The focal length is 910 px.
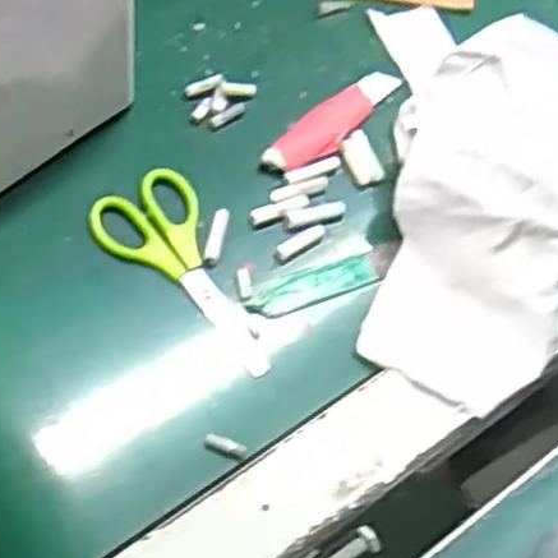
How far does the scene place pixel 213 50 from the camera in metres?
0.569

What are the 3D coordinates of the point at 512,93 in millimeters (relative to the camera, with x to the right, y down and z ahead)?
(121, -97, 501)

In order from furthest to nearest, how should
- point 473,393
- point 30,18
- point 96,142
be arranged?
point 96,142 > point 473,393 > point 30,18

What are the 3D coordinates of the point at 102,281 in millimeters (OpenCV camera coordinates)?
(-97, 1, 494)

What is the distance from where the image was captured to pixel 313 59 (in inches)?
22.76

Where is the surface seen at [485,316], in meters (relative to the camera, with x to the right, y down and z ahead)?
(0.107, 0.020, 0.495)

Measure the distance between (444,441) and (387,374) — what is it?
44mm

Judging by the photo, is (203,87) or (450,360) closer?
(450,360)

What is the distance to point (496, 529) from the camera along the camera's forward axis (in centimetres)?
47.9

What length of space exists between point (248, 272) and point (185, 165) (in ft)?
0.265

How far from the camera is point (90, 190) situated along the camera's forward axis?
1.668 feet

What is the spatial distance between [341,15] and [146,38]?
0.127 metres

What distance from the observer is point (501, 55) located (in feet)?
1.665

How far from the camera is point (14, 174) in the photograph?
497 millimetres

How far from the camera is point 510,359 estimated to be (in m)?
0.484

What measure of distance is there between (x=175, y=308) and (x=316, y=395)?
0.291ft

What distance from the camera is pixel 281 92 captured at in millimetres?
564

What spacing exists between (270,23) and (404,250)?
179mm

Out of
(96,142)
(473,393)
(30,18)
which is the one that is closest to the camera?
(30,18)

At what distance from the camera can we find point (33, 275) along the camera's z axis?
0.488 m

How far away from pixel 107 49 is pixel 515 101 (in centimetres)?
21.5

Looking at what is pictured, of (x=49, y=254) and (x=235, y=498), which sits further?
(x=49, y=254)

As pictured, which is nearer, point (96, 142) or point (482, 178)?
point (482, 178)
